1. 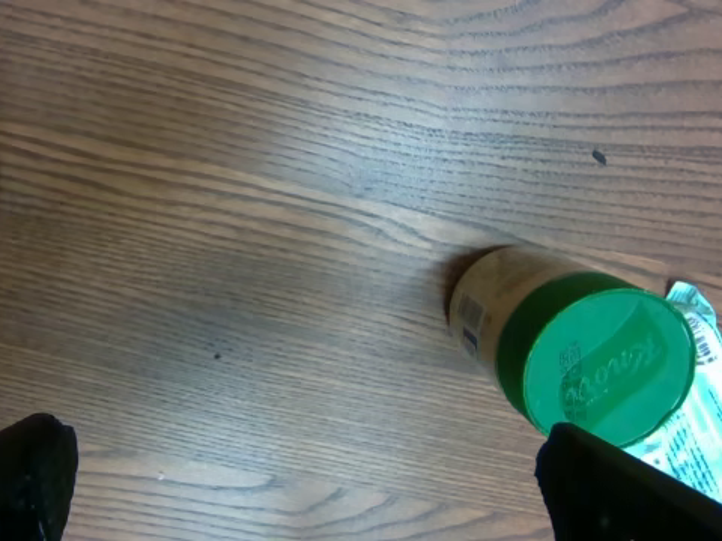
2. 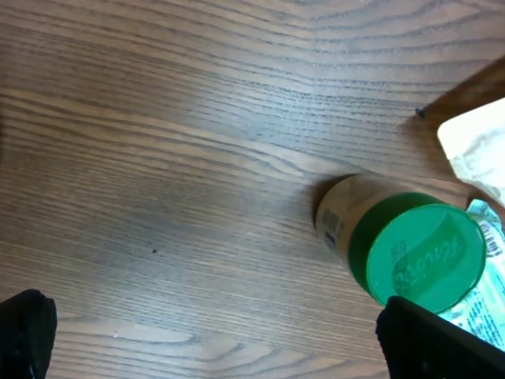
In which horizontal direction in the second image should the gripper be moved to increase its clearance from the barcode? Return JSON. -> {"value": "left"}
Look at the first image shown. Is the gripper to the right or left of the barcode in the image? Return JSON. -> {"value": "left"}
